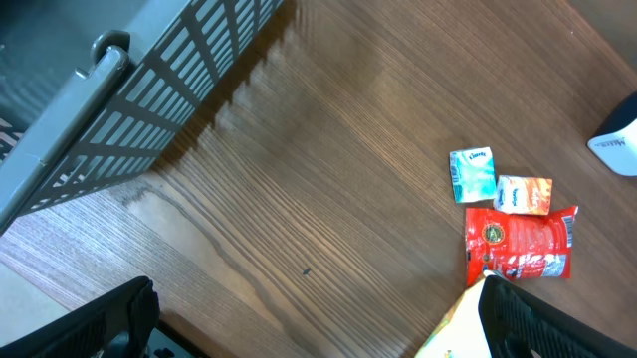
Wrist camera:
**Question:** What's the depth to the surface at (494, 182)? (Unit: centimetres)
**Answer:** approximately 43.9 cm

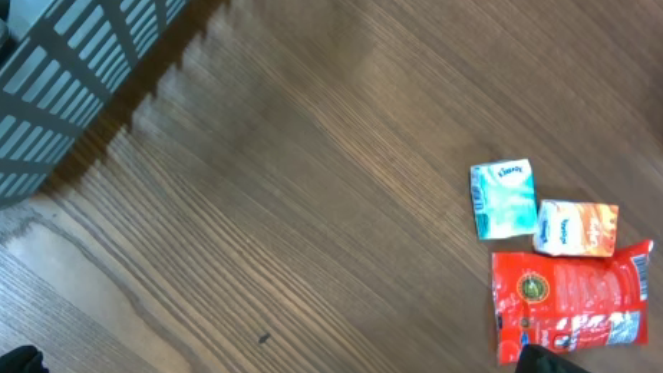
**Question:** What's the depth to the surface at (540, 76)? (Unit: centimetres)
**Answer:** approximately 50.3 cm

